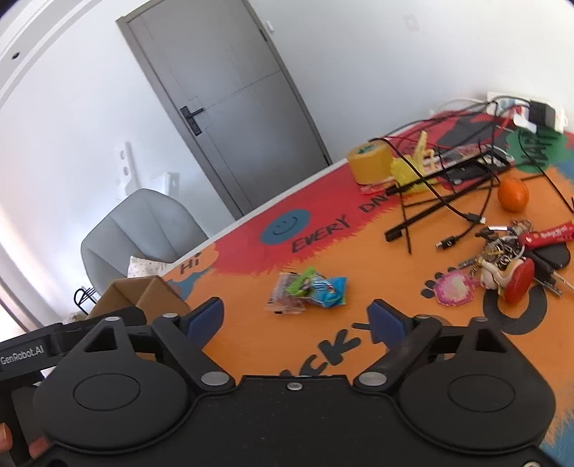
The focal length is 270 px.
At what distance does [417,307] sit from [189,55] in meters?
1.98

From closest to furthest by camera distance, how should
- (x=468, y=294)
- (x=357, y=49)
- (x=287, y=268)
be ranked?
(x=468, y=294), (x=287, y=268), (x=357, y=49)

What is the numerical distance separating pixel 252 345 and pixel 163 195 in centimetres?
83.3

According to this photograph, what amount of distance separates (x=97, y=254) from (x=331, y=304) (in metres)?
0.92

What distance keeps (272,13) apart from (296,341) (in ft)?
5.67

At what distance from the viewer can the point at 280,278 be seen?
31.6cm

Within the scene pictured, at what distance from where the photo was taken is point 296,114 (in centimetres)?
184.0

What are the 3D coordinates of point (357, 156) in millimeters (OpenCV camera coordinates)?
(106, -134, 428)

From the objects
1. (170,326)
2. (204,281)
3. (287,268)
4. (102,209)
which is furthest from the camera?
(102,209)

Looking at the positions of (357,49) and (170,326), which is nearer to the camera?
(170,326)

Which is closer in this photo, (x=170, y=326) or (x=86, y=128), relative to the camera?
(x=170, y=326)

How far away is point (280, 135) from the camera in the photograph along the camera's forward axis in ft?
6.17

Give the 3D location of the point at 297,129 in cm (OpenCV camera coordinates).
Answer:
(2.4, -79.7, 189.7)

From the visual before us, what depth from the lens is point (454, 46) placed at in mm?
445

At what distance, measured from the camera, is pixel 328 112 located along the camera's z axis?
4.980 ft

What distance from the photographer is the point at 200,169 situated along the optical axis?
181.9 centimetres

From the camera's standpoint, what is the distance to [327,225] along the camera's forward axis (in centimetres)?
40.9

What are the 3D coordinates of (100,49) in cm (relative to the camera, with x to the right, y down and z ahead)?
(-140.0, -134.6, 117.6)

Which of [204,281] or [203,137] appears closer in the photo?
[204,281]

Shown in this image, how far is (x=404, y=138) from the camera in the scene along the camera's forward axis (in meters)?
0.53

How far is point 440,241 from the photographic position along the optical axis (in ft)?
0.86

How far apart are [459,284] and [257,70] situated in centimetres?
190.2

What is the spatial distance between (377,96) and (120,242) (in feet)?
3.80
